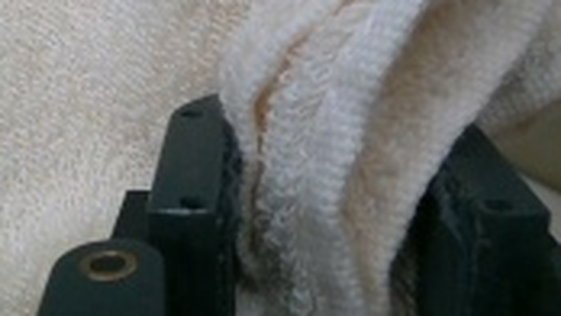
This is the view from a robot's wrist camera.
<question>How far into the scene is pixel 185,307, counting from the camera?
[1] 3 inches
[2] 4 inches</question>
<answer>1</answer>
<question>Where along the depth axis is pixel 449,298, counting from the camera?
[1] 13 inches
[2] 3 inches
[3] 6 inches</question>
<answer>2</answer>
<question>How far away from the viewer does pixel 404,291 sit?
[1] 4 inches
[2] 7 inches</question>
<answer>1</answer>
